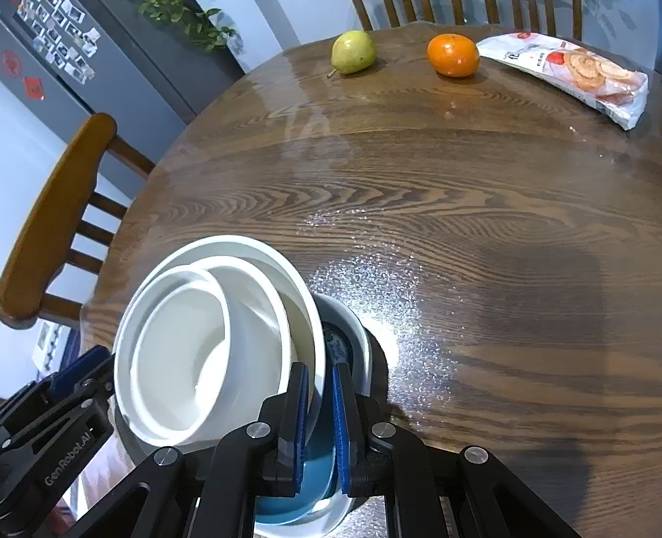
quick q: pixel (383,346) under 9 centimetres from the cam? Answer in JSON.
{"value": false}
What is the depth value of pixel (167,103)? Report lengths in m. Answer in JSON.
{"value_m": 0.859}
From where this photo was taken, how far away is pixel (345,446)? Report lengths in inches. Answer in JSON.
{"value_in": 2.8}
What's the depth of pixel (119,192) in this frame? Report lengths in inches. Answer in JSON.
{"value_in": 53.7}
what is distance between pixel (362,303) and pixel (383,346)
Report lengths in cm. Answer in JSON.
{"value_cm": 3.2}
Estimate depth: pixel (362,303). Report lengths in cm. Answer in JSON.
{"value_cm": 19.1}
